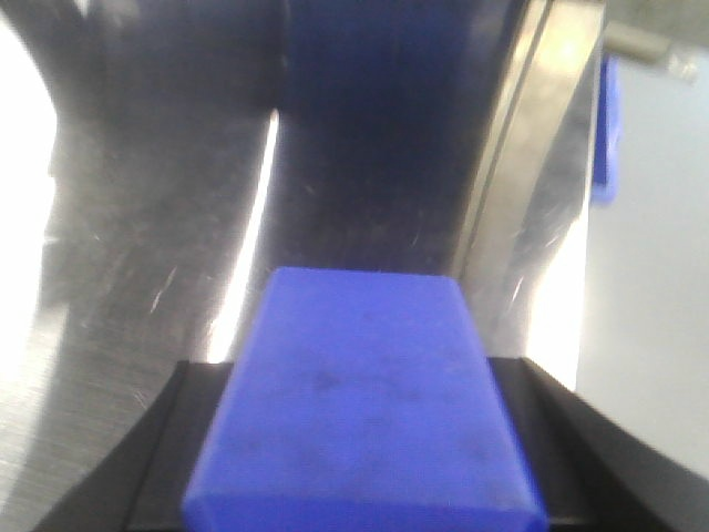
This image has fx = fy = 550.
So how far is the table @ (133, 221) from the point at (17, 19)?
approx 20.7 centimetres
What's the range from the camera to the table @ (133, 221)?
It's about 32.3 centimetres away.
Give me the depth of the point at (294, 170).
About 34.4 centimetres.
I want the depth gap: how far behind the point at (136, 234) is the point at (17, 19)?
The point at (17, 19) is farther by 8.2 centimetres.
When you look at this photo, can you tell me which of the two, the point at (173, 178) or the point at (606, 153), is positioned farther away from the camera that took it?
The more distant is the point at (606, 153).
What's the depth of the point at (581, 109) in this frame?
I'd estimate 37.2 centimetres.
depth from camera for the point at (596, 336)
Close to 106.3 centimetres.
